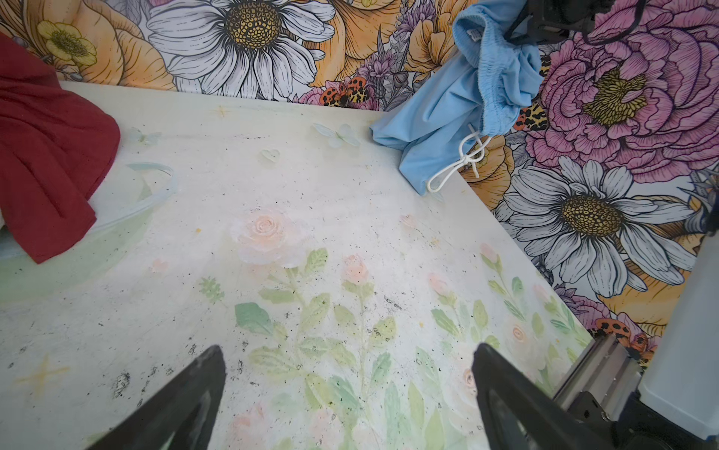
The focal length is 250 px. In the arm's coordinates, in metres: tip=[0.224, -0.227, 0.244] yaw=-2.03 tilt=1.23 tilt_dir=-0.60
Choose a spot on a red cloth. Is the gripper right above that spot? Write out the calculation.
Red cloth: pixel (58, 135)
Where the gripper would land: (265, 427)
Gap right in the picture ≈ -0.307 m
Gap up in the picture ≈ 0.254 m
Picture right, in the arm's axes = (cos(yaw), sin(yaw)) = (cos(-2.03), sin(-2.03)) = (-0.443, -0.896)
Picture up, in the arm's axes = (-sin(yaw), cos(yaw)) = (0.896, -0.443)
Move = gap right * picture right + gap up * picture up = -0.307 * (-0.443, -0.896) + 0.254 * (0.896, -0.443) = (0.364, 0.163) m
New position = tip + move = (0.224, -0.227) + (0.364, 0.163) = (0.588, -0.064) m
Length of the move = sqrt(0.364^2 + 0.163^2) = 0.399 m
Lined up (within 0.02 m)? 0.399 >= 0.02, so no
